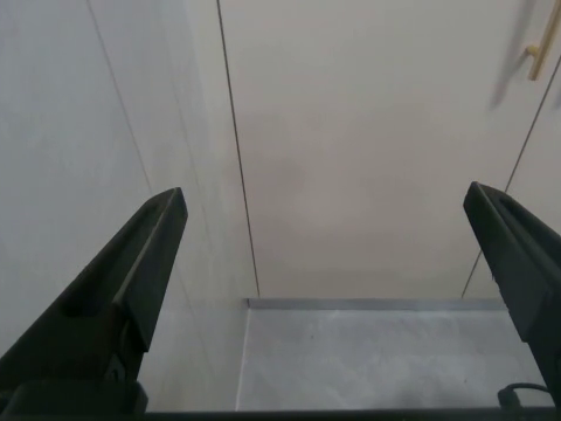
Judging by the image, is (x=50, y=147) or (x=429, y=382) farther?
(x=429, y=382)

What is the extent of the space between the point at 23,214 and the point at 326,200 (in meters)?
0.434

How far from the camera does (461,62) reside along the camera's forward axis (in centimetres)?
42.9

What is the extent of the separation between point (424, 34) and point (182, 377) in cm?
44.7

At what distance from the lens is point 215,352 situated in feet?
1.691

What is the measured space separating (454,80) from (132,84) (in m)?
0.360

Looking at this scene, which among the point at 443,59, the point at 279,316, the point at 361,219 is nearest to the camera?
the point at 443,59

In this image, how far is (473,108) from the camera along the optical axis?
46.4cm

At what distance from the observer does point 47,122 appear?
0.617 feet

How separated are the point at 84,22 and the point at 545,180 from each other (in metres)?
0.581

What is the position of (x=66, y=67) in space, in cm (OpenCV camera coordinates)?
(-11.1, -7.4, 20.0)

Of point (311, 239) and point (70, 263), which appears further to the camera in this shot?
point (311, 239)

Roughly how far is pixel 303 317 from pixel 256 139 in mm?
431

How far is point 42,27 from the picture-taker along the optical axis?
18.3 centimetres

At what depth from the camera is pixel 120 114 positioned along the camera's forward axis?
25.6 cm

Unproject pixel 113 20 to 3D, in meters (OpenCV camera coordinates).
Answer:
(-0.105, -0.120, 0.244)

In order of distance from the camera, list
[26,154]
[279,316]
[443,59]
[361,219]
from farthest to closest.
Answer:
[279,316]
[361,219]
[443,59]
[26,154]

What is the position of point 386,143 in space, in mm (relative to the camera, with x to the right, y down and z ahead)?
(140, -89, 500)

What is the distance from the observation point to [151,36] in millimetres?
301

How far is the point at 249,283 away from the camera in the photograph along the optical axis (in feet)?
2.304

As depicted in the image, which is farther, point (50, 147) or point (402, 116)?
point (402, 116)

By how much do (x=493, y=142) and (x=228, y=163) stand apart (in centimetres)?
35.9

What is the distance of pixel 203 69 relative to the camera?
443 millimetres
